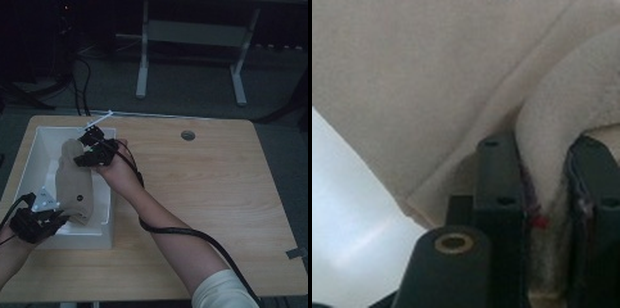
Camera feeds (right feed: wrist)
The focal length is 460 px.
What distance separates the fabric @ [366, 19] from the camera?
=> 5.0 in
Depth to point [374, 149], please.
=> 4.9 in
What's the straight distance from the fabric @ [366, 19] over to point [383, 247]?
=> 4.0 in
Tell me the distance from the viewpoint to point [383, 247].
=> 7.7 in
Determine whether point [345, 94] or point [312, 228] is closer to the camera.
=> point [345, 94]
Distance of point [419, 132] from the lens?
=> 4.9 in
Less than 2 in between the lens and point [612, 274]? Write 1 for yes and 0 for no.
=> 0
How far away does point [527, 11] sit from the point where this was shot?
=> 5.5 in
